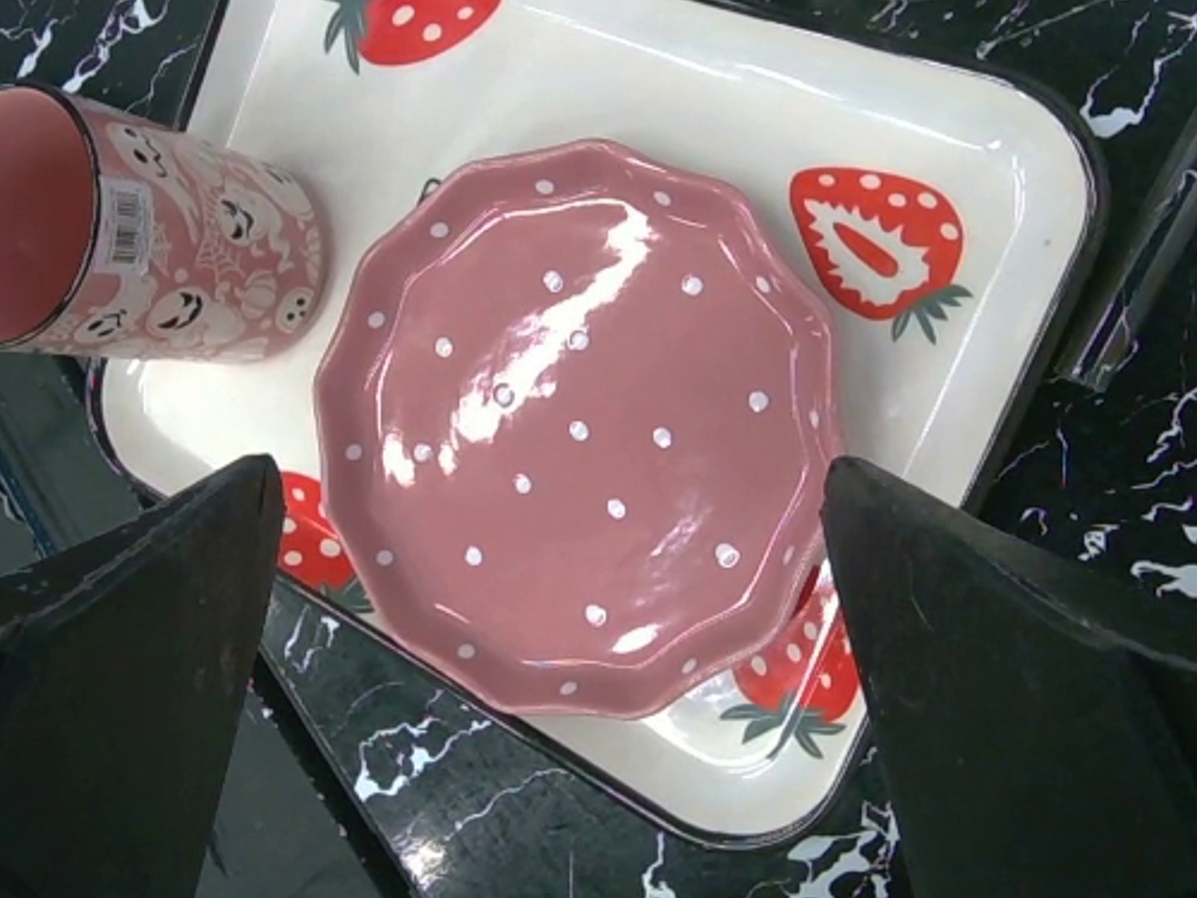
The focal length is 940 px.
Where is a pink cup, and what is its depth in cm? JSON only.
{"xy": [84, 231], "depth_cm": 27.9}
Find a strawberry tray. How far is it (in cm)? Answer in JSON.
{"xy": [384, 51], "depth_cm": 38.2}
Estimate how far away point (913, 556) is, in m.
0.110
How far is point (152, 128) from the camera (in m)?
0.318
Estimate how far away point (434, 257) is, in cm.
35.5
